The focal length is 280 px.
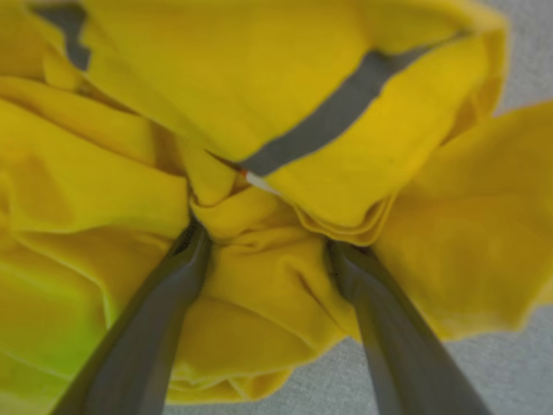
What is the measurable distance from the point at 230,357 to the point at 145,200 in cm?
5.5

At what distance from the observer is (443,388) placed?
2.11 inches

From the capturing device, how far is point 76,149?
0.256ft

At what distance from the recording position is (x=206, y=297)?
0.091 meters

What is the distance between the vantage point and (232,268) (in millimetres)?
89

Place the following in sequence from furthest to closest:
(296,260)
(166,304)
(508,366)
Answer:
1. (508,366)
2. (296,260)
3. (166,304)

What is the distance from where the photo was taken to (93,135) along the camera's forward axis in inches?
3.18

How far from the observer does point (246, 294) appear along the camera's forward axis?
0.088m

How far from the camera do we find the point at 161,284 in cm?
7.1

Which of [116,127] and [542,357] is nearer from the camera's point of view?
[116,127]

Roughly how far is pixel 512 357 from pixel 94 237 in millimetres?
158

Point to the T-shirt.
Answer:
(35, 201)

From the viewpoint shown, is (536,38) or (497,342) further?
(497,342)

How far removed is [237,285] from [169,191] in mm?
37

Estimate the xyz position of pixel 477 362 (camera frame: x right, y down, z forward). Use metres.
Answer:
(0.076, 0.058, 0.108)

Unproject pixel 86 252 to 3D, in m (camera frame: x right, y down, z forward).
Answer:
(-0.058, 0.014, 0.082)

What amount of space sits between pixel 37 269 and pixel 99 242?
20 mm

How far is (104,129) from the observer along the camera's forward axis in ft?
0.265
